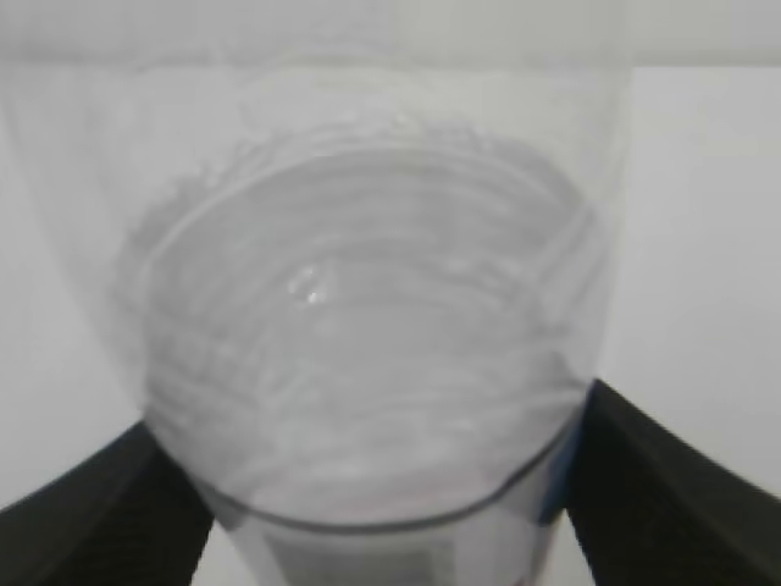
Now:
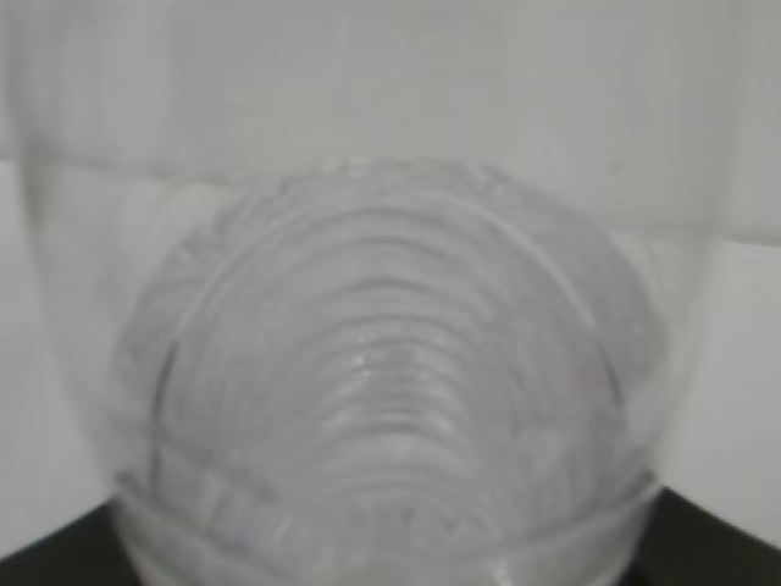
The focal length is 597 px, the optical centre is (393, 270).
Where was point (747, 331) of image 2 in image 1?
[683, 141]
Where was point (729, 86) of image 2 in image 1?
out of view
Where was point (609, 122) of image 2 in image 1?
out of view
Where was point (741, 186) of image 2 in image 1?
out of view
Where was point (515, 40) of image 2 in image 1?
out of view
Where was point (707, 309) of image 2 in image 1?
[643, 126]
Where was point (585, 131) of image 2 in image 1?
out of view
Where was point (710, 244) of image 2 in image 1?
[646, 67]
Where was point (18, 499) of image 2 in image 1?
out of view
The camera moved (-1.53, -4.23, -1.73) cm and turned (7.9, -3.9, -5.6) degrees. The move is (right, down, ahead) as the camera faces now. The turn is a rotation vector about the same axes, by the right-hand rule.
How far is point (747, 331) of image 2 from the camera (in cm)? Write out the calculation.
In image 1: (683, 141)
Lens distortion: small
Corrected for the turn = (683, 141) rotated by (-7.9, 3.9, 5.6) degrees = (737, 253)
Disparity in y = 253 - 331 = -78 px
Pixels from centre = 253 - 270 = -17 px
Depth = (focal length × move down - pixels from centre × move ahead) / disparity = (597 × (-4.23) - (-17) × (-1.73)) / (-78) = (-2525.31 - 29.41) / (-78) = -2554.72 / (-78) = 32.8 cm
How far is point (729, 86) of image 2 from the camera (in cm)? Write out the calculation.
In image 1: out of view, so can't triangulate
Depth ≈ 35.1 cm
